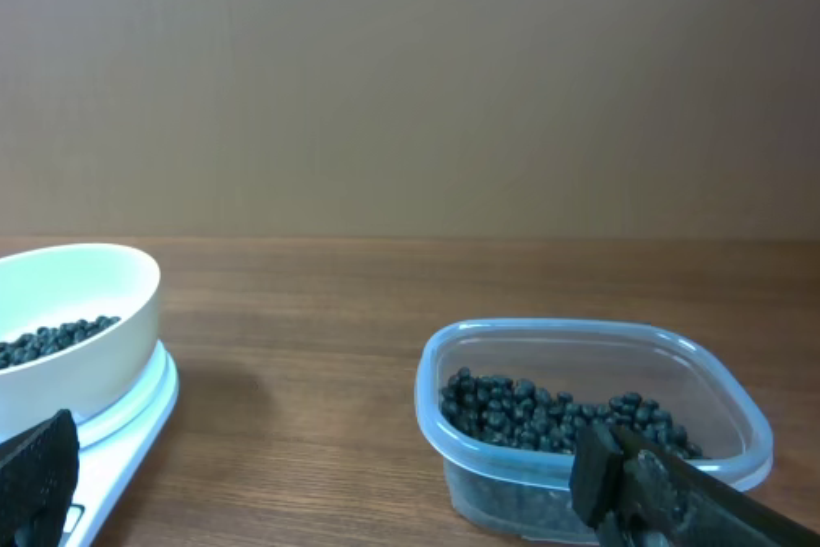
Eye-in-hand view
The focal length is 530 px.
(1) can u tell if the scale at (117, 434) is left or right of gripper
Solution: Left.
(2) gripper to the bowl at (52, 286): go left or go right?
Solution: Left.
(3) what's the forward distance to the scale from the fingertips along the gripper's pointing direction
Roughly is fine.
Solution: 18 cm.
